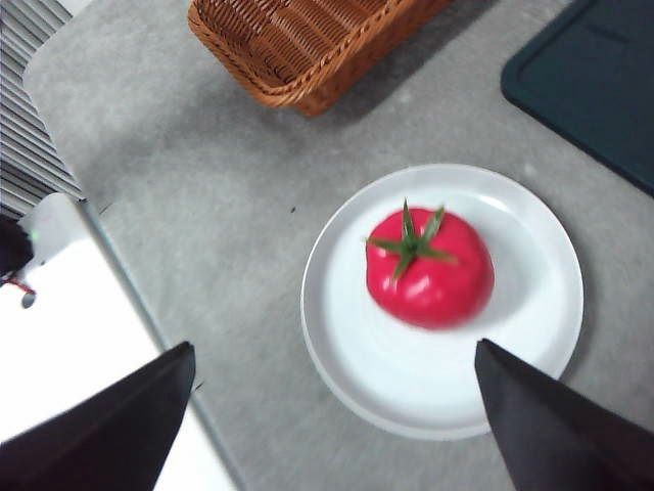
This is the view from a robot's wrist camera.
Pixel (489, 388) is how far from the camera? Approximately 0.111 metres.
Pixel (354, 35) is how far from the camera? Approximately 0.357 metres.
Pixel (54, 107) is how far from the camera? Approximately 0.568 metres.
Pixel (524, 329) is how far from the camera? Approximately 0.294 metres.
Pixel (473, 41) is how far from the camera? Approximately 0.396 metres.
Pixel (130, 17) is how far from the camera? Approximately 0.589 metres.
